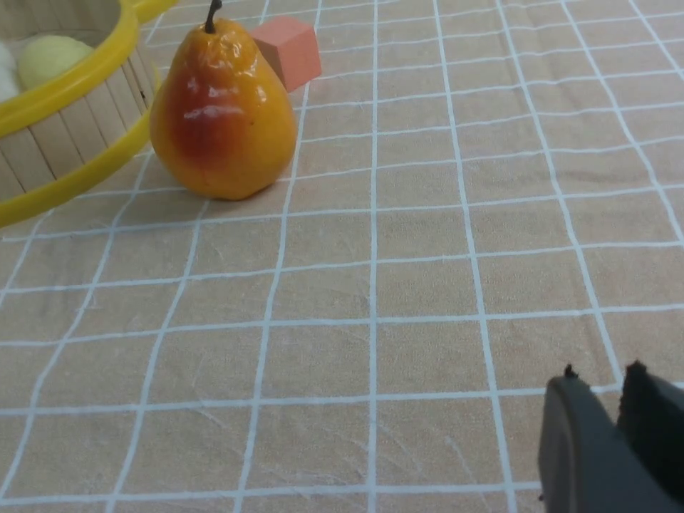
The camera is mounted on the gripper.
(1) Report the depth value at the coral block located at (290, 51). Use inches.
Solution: Approx. 17 in.
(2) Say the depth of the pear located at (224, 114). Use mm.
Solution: Approx. 323 mm.
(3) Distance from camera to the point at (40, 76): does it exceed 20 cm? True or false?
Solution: True.
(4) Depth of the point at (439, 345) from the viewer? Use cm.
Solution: Approx. 27 cm.
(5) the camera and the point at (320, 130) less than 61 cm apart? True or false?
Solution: True.
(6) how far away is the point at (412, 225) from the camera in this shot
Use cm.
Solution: Approx. 33 cm.
